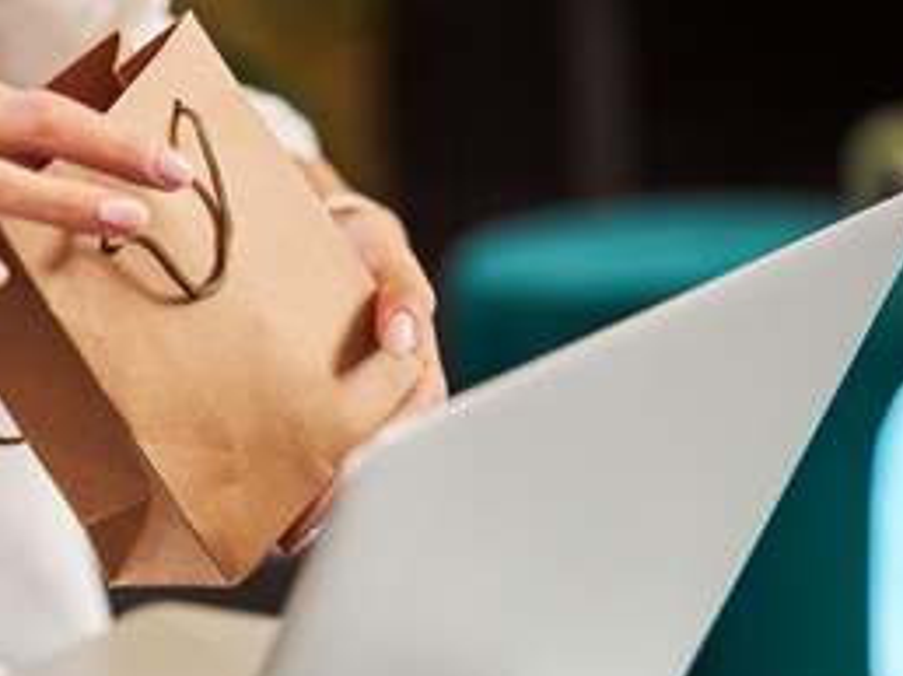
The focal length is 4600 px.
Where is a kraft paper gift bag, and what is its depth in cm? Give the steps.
Location: (183, 334)
Edge pixels: (155, 40), (204, 579)
Apparent size = √((204 - 155)² + (579 - 40)²) = 541 px
Physical size ≈ 18.6 cm
Depth = focal length × physical size / apparent size = 4600 × 18.6 / 541 = 158.2 cm
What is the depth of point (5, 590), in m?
1.94
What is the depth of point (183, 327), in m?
1.57
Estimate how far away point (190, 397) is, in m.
1.57
